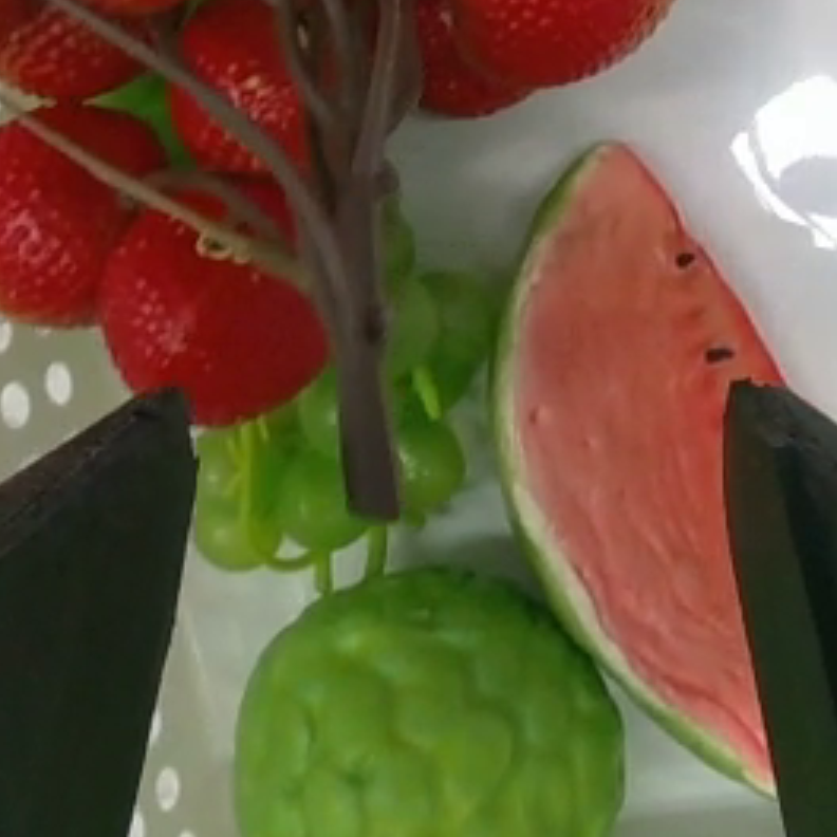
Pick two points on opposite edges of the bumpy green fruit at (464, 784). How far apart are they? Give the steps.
Actual size ≈ 7.0 cm
Opposite edges: (236, 784), (622, 784)
Apparent size = 622 − 236 = 386 px
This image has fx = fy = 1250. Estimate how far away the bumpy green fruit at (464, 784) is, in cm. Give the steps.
Depth = focal length × actual size ÷ apparent size = 1250 × 7.0 ÷ 386 = 22.7 cm
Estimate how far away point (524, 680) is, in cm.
21.8
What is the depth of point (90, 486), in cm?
11.1
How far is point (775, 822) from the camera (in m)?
0.257
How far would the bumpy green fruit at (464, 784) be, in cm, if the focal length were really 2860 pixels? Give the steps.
Depth = focal length × actual size ÷ apparent size = 2860 × 7.0 ÷ 386 = 51.9 cm
